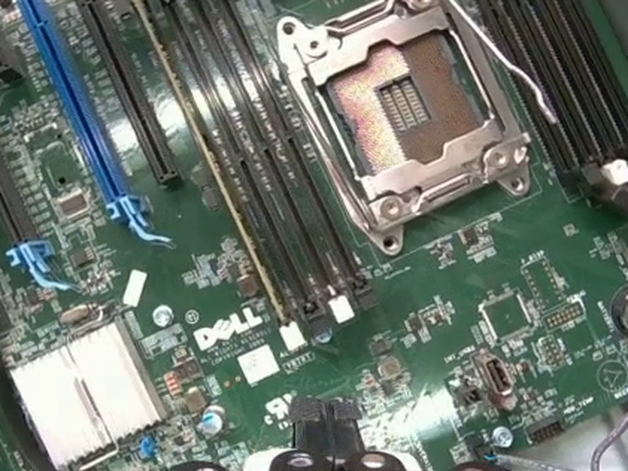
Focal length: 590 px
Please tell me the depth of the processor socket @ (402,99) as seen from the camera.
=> ~0.234 m
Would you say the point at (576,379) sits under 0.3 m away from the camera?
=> yep
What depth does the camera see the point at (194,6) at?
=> ~0.231 m
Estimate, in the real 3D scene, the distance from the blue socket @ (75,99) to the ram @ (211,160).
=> ~0.059 m
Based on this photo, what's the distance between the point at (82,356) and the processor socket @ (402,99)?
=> ~0.157 m
